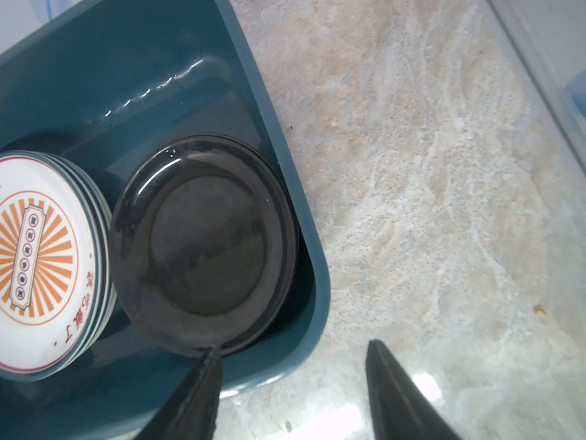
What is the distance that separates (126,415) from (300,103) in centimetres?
24.4

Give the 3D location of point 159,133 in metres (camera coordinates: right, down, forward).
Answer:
(-0.123, -0.074, 0.222)

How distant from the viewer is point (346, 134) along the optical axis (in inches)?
8.01

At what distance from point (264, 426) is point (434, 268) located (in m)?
0.188

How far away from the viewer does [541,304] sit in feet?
0.598

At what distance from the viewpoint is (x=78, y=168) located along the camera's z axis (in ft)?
0.688

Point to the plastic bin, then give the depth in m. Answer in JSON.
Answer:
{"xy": [145, 76], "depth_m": 0.207}

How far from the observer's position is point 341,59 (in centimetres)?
20.4

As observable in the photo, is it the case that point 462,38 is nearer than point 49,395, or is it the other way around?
point 462,38

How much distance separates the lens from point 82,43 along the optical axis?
0.171 meters

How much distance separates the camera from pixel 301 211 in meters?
0.136

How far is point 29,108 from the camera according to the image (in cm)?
19.8

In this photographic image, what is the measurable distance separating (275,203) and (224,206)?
4.2 cm

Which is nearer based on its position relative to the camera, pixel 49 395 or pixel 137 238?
pixel 137 238

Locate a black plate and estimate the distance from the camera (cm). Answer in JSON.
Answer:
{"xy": [205, 244], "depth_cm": 19.1}

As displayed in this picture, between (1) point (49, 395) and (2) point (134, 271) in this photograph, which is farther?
(1) point (49, 395)

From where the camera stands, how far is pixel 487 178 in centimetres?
18.8

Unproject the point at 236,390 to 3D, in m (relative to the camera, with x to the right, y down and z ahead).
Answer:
(-0.032, 0.091, 0.139)

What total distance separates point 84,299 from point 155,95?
0.573 ft
